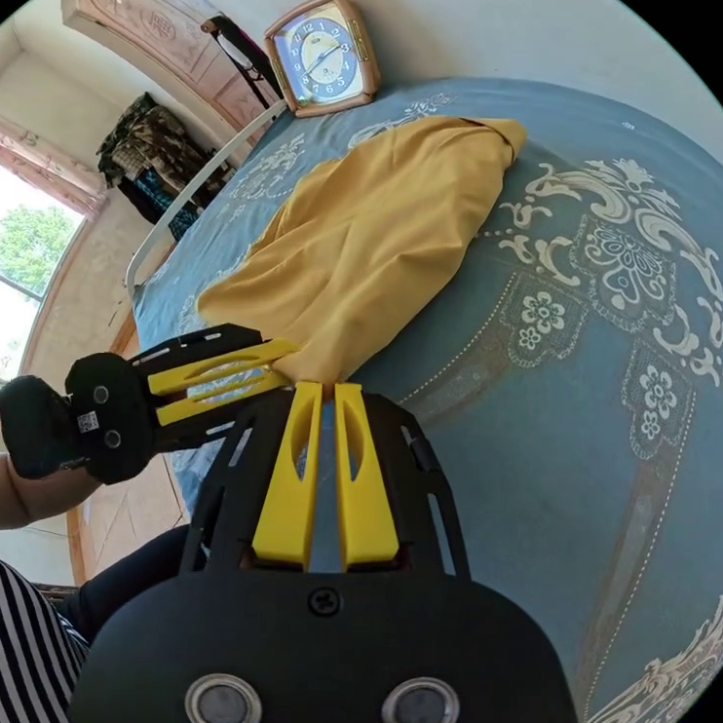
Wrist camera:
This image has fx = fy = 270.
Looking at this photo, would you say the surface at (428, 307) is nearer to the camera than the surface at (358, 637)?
No
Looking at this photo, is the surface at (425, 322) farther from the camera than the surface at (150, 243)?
No
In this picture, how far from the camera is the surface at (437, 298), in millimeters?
243
